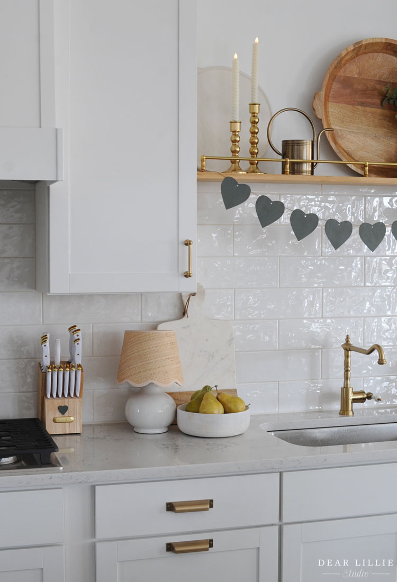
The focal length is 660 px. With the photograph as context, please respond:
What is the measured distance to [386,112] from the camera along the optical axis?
8.42 ft

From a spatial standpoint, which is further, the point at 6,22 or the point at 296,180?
the point at 296,180

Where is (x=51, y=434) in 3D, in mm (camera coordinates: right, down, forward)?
(-466, 454, 2072)

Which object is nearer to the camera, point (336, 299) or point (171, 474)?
point (171, 474)

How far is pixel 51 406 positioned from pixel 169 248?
0.62 metres

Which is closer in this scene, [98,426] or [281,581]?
[281,581]

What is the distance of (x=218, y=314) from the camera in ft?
7.87

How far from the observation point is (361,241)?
2.55m

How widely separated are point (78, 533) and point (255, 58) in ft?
5.28

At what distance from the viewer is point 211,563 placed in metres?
1.81

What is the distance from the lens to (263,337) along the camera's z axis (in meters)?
2.45

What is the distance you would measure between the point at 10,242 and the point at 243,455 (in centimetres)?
104

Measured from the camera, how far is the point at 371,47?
251 centimetres

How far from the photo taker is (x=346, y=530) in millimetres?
1924

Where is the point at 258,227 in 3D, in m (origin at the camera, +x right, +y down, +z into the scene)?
(0.22, -0.24, 2.43)

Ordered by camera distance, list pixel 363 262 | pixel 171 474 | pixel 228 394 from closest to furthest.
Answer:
pixel 171 474
pixel 228 394
pixel 363 262

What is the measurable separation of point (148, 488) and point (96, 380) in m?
0.61

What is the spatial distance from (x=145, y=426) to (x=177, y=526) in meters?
0.41

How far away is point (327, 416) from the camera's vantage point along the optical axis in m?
2.42

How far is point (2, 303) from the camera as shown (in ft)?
7.19

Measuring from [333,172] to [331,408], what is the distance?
0.91 m

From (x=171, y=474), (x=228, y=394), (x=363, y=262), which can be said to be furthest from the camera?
(x=363, y=262)

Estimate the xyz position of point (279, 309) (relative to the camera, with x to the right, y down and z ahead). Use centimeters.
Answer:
(30, 7, 247)
